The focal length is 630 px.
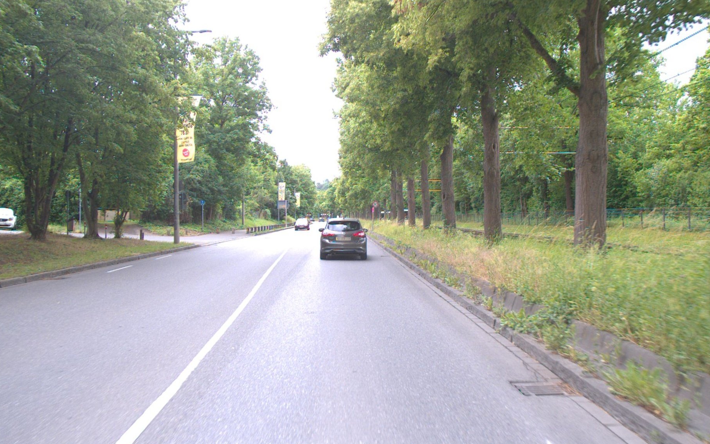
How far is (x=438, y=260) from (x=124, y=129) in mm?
12935

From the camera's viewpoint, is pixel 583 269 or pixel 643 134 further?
pixel 643 134

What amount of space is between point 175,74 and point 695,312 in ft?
92.4

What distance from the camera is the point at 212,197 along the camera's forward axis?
190 feet

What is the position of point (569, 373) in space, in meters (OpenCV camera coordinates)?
(2.12, 1.42, 6.21)

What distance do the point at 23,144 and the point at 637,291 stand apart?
68.9ft

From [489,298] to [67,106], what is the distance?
1870 cm

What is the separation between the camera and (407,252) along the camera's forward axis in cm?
2543

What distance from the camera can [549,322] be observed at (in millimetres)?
7411

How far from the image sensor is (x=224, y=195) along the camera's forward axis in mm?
59060

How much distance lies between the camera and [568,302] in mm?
7676

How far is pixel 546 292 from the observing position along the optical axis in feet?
28.5

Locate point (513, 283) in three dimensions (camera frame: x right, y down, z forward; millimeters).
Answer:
(2500, 922, 9906)

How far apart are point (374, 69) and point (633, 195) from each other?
31900 millimetres

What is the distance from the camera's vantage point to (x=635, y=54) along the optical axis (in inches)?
376

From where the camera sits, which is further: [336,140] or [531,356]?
[336,140]

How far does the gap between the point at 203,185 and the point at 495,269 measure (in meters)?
49.9

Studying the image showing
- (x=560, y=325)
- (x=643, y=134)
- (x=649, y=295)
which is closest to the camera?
(x=649, y=295)

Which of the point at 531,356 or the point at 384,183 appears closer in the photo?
the point at 531,356

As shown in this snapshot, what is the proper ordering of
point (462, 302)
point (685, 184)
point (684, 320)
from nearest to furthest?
point (684, 320), point (462, 302), point (685, 184)

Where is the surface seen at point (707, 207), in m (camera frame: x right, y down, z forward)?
(18.62, -0.72, 33.11)

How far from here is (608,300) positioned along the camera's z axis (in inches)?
270

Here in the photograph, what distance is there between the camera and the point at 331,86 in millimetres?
29274
